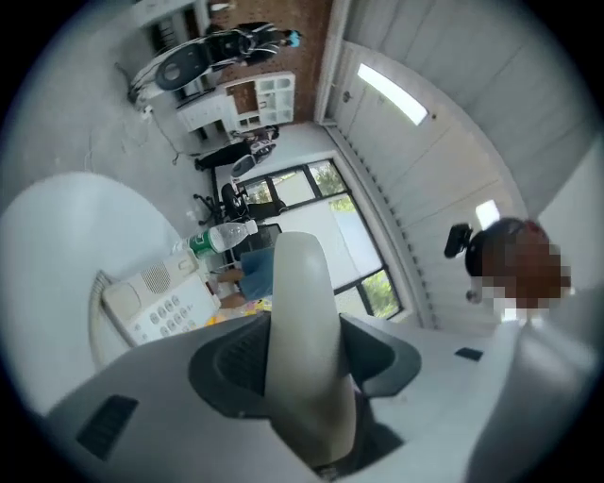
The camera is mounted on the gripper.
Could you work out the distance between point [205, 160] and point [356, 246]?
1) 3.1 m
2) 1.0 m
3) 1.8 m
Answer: 1
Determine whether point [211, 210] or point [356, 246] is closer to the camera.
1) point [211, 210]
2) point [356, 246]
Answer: 1
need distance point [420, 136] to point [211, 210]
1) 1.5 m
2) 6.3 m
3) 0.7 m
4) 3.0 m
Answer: 4
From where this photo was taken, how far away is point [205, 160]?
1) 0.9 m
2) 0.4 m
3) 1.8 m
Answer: 3
